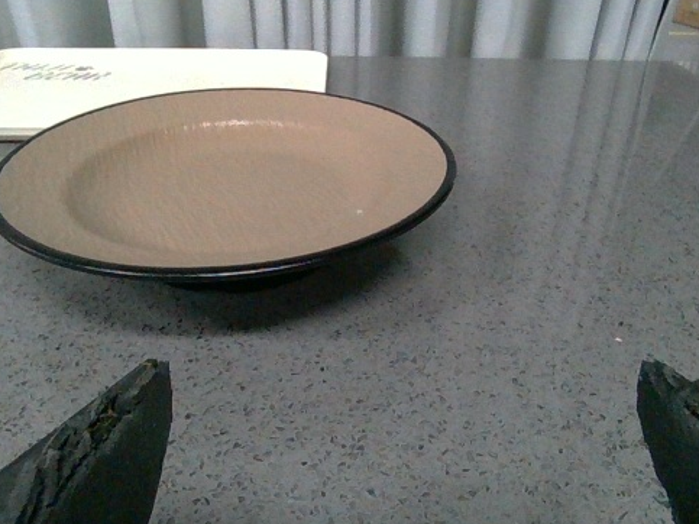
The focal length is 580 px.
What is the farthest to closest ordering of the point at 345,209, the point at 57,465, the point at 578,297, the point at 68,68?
1. the point at 68,68
2. the point at 345,209
3. the point at 578,297
4. the point at 57,465

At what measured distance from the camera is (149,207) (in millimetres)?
302

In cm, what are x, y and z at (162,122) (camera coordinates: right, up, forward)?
(-11.4, 8.5, 34.7)

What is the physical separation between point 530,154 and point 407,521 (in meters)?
0.325

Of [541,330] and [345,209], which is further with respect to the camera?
[345,209]

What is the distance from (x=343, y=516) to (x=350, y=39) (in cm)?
61.8

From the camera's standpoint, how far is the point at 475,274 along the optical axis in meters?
0.290

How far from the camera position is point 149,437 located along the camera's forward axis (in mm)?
91

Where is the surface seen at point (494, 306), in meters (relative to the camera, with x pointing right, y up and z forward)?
(0.067, -0.020, 0.267)

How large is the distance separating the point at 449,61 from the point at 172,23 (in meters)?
0.340

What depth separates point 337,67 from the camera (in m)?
0.644

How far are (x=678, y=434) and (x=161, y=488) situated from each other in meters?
0.150

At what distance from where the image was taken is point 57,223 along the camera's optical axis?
9.49 inches

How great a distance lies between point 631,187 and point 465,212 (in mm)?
126

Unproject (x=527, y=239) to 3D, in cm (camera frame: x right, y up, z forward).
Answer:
(9.9, 1.3, 32.1)

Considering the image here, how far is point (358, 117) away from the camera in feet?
1.157

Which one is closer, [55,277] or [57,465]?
[57,465]

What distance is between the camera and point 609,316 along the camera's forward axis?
26.3cm

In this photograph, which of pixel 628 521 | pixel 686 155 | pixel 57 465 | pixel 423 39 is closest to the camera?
pixel 57 465

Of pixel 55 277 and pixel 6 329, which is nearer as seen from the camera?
pixel 6 329

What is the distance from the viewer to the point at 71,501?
7.1 centimetres

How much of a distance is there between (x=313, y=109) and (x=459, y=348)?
7.66 inches

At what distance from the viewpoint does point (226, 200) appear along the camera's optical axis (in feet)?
1.034
